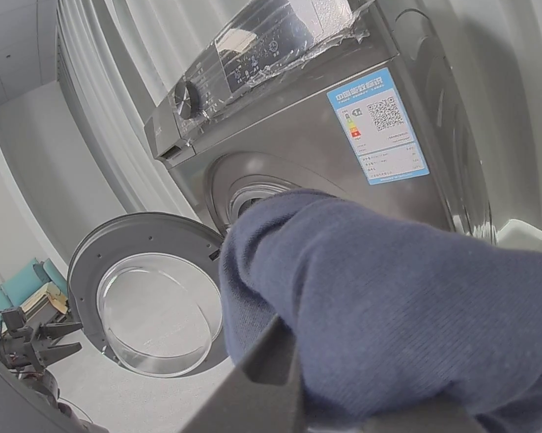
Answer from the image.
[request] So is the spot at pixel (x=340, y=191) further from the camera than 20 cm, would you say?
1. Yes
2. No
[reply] 1
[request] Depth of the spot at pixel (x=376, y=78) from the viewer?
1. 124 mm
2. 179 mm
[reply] 2
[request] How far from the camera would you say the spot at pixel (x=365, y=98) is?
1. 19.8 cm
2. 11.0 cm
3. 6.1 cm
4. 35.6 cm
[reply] 1
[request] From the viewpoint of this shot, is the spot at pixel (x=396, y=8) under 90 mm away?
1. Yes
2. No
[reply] 2
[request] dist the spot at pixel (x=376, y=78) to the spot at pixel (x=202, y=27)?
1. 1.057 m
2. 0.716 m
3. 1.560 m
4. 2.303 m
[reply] 1
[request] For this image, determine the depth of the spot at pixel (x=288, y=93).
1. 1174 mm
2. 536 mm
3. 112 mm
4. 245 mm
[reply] 4
